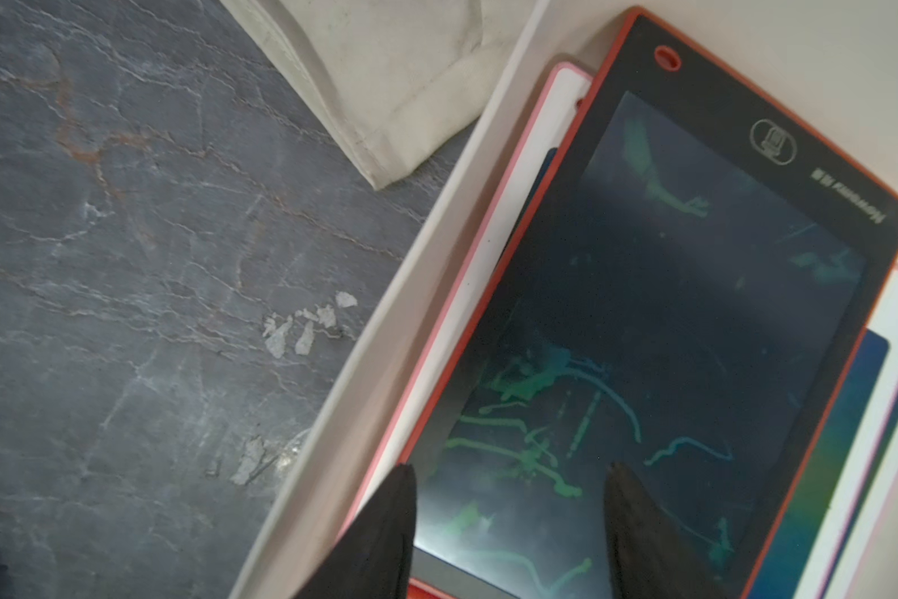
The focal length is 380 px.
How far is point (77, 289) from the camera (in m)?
0.142
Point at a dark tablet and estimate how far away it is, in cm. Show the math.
Location: (657, 345)
Edge pixels: (493, 277), (816, 438)
Size in the image = √((816 - 493)² + (438 - 277)²) = 361 px
Physical size ≈ 14.3 cm
Depth = focal length · physical size / size in the image = 380 · 14.3 / 361 = 15.1 cm
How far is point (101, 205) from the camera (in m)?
0.143
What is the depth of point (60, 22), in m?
0.141
